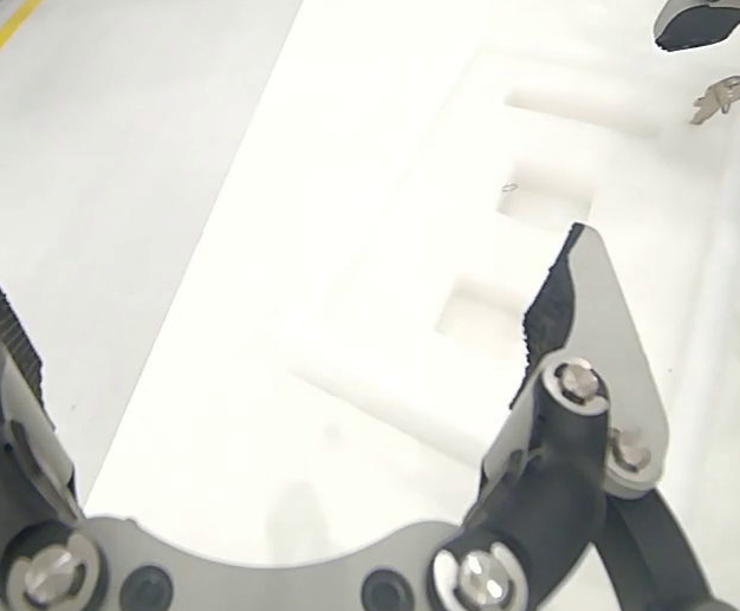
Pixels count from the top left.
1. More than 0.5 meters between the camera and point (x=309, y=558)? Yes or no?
No
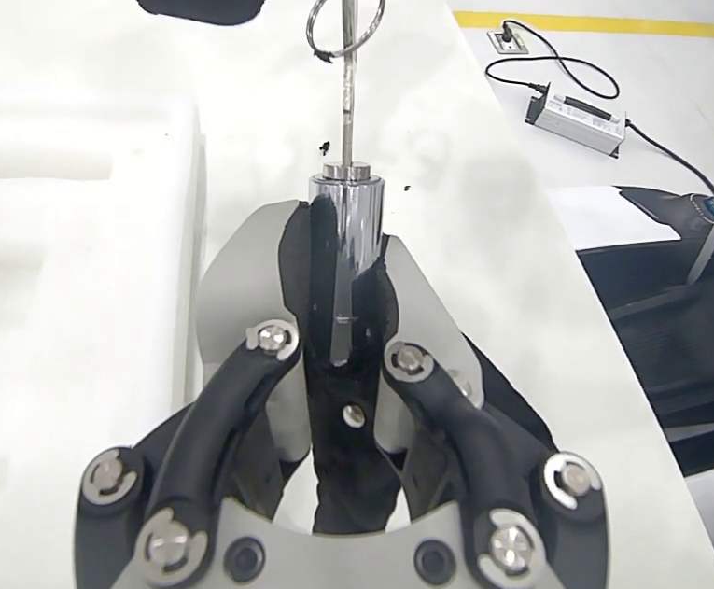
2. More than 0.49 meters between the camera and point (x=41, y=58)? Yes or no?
No
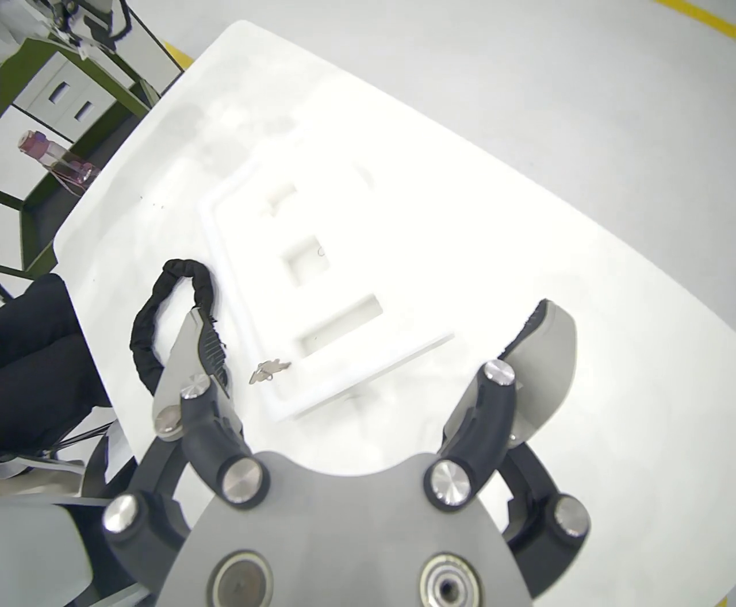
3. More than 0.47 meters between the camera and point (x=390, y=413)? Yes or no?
No
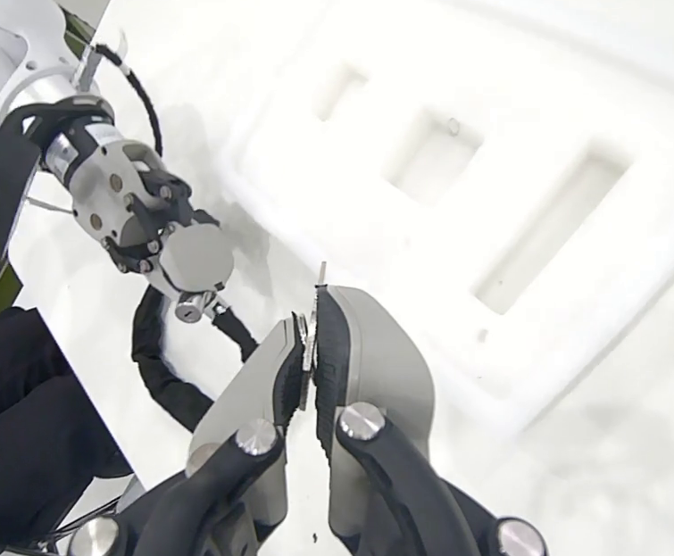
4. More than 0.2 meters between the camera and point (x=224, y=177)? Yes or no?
Yes
